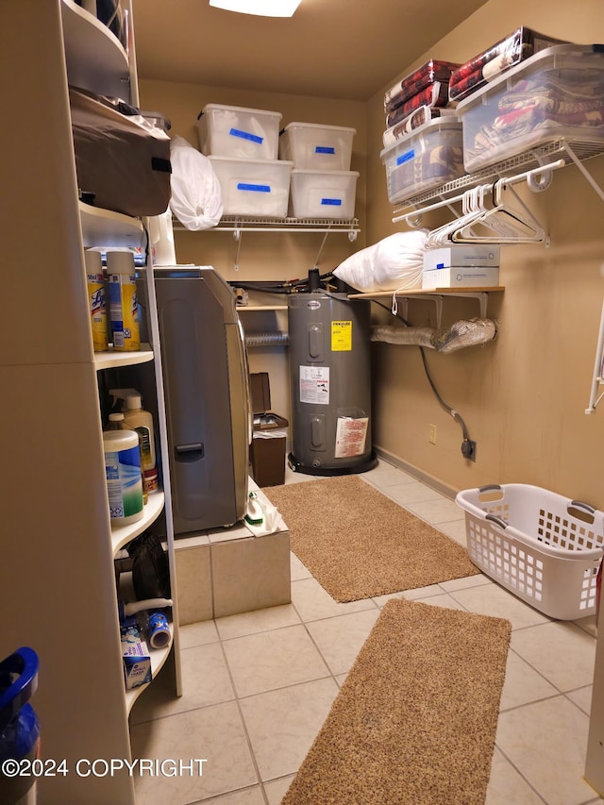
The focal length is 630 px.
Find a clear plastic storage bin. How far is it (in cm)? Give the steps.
Location: (424, 159)
Opposite edges: (387, 189), (461, 129)
Size in the image = √((461 − 387)² + (189 − 129)²) = 95 px
Actual size ≈ 43.4 cm
Distance from the camera = focal length × actual size ÷ size in the image = 630 × 43.4 ÷ 95 = 287.8 cm
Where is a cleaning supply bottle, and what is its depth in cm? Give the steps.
Location: (96, 299)
Opposite edges: (90, 249), (101, 351)
Size in the image = √((101 − 90)² + (351 − 249)²) = 103 px
Actual size ≈ 28.1 cm
Distance from the camera = focal length × actual size ÷ size in the image = 630 × 28.1 ÷ 103 = 171.9 cm
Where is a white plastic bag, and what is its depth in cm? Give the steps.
Location: (193, 187)
Opposite edges: (180, 137), (205, 228)
Size in the image = √((205 − 180)² + (228 − 137)²) = 94 px
Actual size ≈ 51.4 cm
Distance from the camera = focal length × actual size ÷ size in the image = 630 × 51.4 ÷ 94 = 344.5 cm
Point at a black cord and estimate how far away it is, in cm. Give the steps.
Location: (431, 380)
Opposite edges: (375, 299), (467, 441)
Size in the image = √((467 − 375)² + (441 − 299)²) = 169 px
Actual size ≈ 90.7 cm
Distance from the camera = focal length × actual size ÷ size in the image = 630 × 90.7 ÷ 169 = 338.1 cm
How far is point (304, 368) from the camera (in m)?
3.859
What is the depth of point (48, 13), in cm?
136.4
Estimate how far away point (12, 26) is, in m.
1.356
